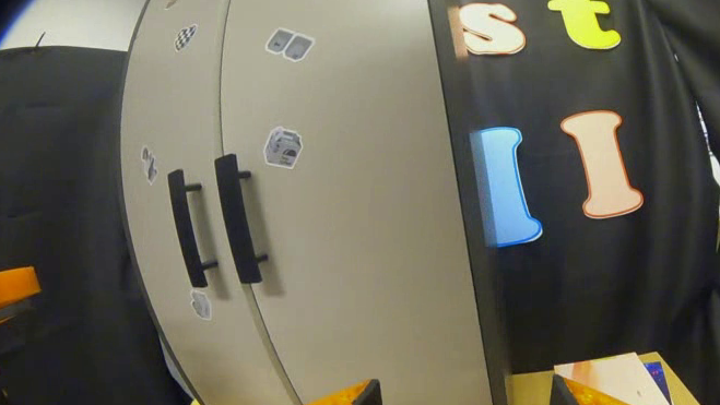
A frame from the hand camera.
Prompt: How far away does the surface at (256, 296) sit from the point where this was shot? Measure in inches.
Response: 14.9 in.

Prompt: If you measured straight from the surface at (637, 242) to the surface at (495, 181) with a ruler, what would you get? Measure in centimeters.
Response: 43.8 cm.

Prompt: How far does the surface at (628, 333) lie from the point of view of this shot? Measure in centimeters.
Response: 67.2 cm.

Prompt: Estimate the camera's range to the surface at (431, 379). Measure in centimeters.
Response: 31.6 cm.

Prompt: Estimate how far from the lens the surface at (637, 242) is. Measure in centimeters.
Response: 67.1 cm.

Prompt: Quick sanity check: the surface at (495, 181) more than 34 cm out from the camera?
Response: Yes.

